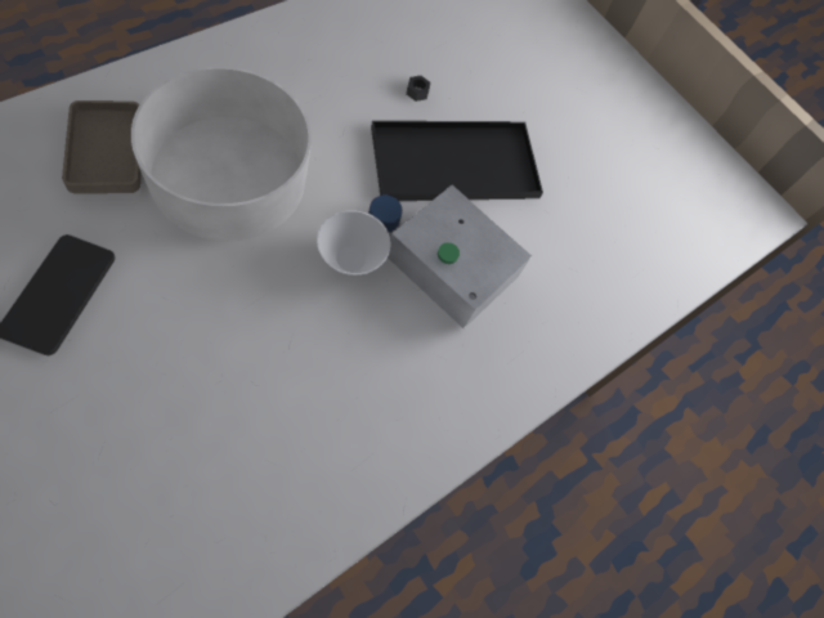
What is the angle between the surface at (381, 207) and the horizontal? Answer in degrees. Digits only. 0
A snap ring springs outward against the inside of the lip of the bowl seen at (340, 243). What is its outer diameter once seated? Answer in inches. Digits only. 3
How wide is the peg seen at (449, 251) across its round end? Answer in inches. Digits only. 1
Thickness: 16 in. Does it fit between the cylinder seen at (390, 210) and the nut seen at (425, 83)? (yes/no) no
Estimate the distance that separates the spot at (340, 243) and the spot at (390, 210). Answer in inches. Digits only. 3
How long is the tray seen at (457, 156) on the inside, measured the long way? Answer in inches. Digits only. 9
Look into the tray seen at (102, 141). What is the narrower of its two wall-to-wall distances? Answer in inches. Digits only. 3
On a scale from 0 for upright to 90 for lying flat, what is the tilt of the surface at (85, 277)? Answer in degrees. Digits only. 90
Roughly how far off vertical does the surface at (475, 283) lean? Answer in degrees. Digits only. 90
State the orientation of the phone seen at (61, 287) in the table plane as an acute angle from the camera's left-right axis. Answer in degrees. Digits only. 72
